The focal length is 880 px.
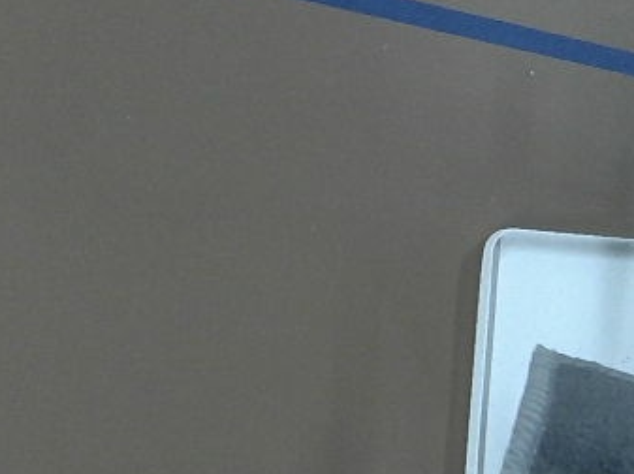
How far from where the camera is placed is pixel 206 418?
1.081ft

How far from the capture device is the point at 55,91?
0.31 m

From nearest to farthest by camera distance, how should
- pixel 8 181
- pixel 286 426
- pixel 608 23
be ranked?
pixel 8 181, pixel 286 426, pixel 608 23

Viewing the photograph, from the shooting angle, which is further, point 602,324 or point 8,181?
point 602,324

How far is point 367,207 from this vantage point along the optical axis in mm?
340

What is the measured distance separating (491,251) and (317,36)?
10.9 cm

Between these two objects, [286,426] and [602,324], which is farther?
[602,324]

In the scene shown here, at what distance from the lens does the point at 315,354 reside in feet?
1.11

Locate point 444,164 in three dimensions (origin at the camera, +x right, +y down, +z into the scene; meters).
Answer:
(0.051, -0.029, 0.346)

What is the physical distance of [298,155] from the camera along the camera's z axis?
0.33 meters

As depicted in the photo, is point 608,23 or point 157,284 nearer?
point 157,284

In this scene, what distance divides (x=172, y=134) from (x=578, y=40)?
0.562ft

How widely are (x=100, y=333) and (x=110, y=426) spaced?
33 millimetres

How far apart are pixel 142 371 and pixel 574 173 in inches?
7.45

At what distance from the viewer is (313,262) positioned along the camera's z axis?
1.103 ft

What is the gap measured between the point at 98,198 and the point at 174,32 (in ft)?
0.21

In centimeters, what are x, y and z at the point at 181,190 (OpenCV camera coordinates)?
(-4.9, -1.7, 32.5)

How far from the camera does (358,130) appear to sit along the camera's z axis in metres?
0.34

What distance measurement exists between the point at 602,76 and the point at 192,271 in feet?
0.62

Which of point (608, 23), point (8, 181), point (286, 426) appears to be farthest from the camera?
point (608, 23)

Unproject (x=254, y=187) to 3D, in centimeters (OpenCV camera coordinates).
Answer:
(-2.3, -1.9, 33.0)

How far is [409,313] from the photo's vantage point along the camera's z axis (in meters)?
0.34

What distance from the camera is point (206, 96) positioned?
1.066 feet
